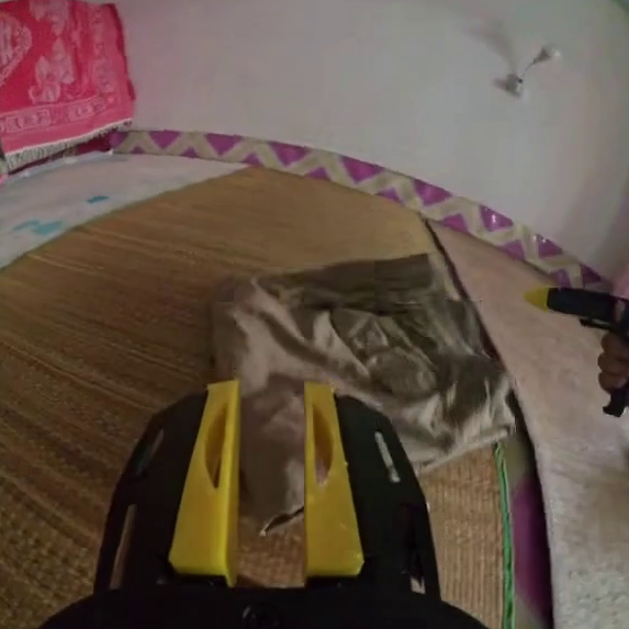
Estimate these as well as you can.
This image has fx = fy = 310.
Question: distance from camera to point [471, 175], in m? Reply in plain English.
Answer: The camera sees point [471, 175] at a depth of 1.71 meters.

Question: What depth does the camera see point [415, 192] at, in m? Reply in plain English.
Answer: From where the picture was taken, point [415, 192] is about 1.81 meters away.

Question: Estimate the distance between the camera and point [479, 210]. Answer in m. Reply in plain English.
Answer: Along the camera's viewing axis, point [479, 210] is 1.79 meters out.

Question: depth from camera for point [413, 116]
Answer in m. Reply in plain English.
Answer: The distance from the camera to point [413, 116] comes out to 1.61 meters.

